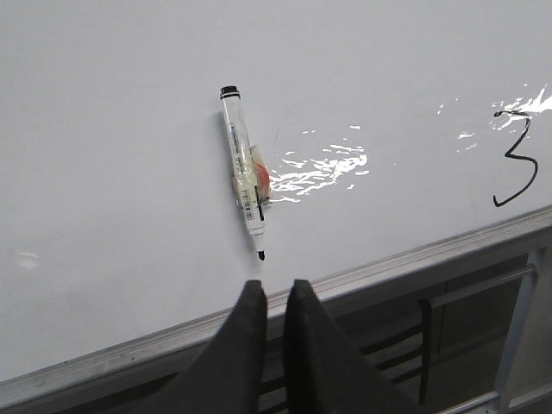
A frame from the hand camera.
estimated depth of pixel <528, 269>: 19.1 inches.
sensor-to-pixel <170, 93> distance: 13.4 inches.
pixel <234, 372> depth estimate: 2.8 inches.
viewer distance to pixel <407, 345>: 18.9 inches.
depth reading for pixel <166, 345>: 13.2 inches.
